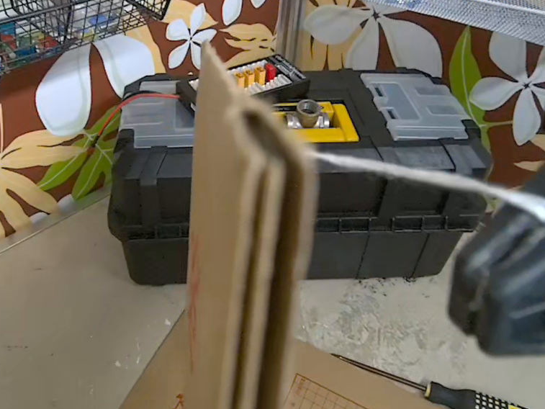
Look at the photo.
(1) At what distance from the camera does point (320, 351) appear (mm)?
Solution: 551
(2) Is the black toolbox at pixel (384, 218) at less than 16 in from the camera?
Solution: no
